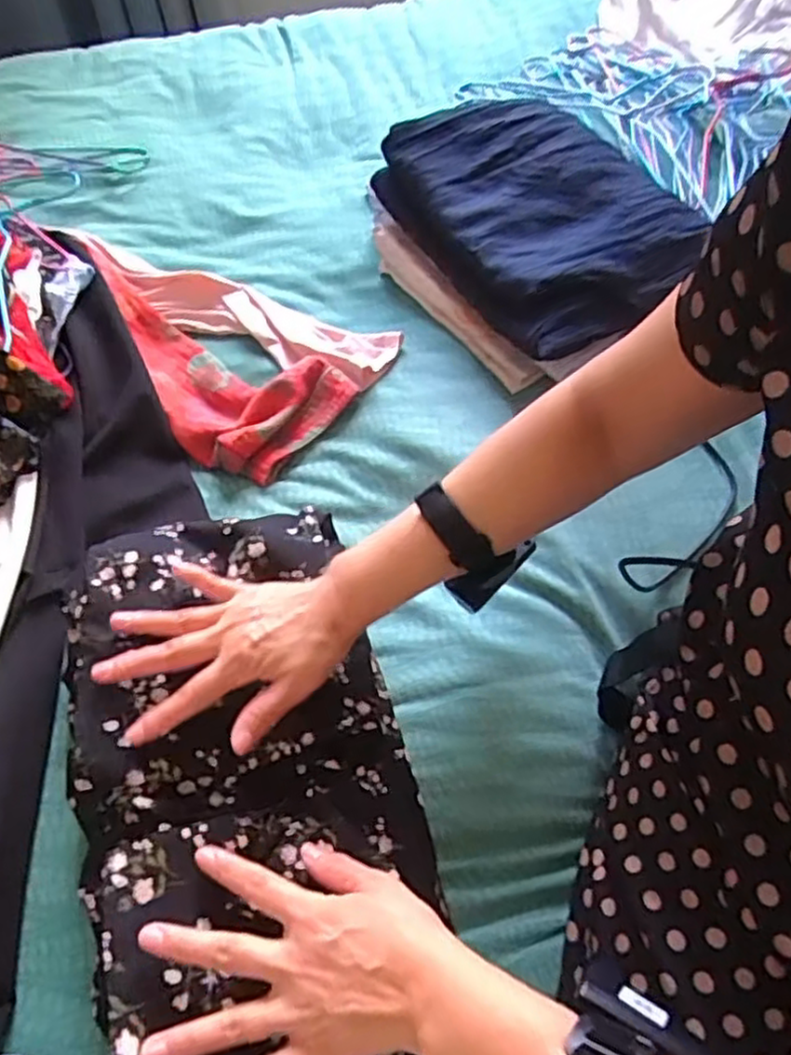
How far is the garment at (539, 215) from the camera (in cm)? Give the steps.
Edges: (389, 127), (640, 322)
Physical size: about 31.9 cm
Apparent size = sqrt((640 - 389)^2 + (322 - 127)^2) = 318 px
Focal length: about 720 px
Distance = focal length * physical size / apparent size = 720 * 31.9 / 318 = 72.2 cm
